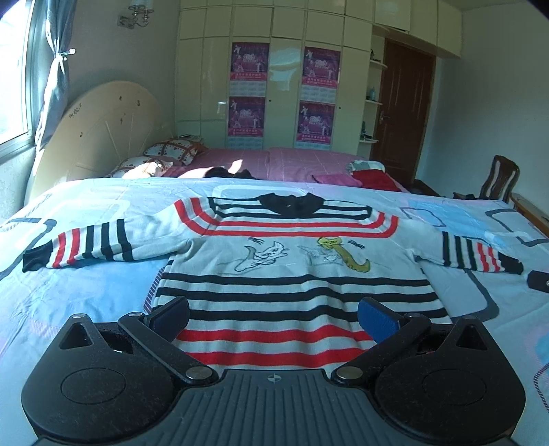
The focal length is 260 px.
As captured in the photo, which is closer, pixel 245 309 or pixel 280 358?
pixel 280 358

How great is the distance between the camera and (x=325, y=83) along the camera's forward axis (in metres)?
2.353

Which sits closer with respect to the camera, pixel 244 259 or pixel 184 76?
pixel 244 259

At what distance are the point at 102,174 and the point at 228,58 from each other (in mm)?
1812

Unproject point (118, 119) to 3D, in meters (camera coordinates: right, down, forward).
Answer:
(-1.030, -0.775, 1.326)

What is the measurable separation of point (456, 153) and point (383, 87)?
4.167ft

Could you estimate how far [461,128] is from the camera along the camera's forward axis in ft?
7.767

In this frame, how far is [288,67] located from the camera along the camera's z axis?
2246 millimetres

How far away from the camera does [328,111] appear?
253.2 cm

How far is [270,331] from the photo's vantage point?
0.968 ft

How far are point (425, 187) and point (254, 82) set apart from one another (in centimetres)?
268.8

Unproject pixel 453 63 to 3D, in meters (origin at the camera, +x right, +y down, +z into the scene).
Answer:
(2.353, -2.313, 2.182)

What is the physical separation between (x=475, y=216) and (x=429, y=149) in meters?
3.164

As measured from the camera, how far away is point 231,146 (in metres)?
2.690

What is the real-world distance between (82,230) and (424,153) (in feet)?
13.115

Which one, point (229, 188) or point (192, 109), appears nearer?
point (229, 188)

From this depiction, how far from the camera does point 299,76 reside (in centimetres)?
230.6

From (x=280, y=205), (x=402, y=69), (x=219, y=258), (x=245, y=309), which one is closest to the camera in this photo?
(x=245, y=309)

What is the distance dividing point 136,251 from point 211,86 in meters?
2.549

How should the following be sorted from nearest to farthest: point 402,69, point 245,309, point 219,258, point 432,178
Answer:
point 245,309 < point 219,258 < point 402,69 < point 432,178

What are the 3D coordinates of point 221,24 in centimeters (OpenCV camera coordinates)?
(-56.4, -220.5, 192.7)

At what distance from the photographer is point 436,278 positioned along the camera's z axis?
16.00 inches

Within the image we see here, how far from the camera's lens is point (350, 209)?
0.597 meters
